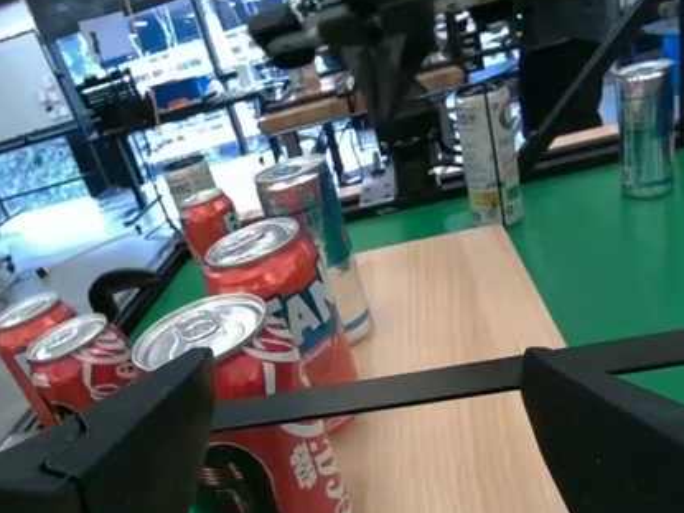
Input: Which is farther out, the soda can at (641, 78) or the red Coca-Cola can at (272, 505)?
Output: The soda can
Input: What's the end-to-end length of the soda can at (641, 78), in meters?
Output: About 0.143 m
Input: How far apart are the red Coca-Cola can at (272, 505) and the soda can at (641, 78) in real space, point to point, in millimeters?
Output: About 572 mm
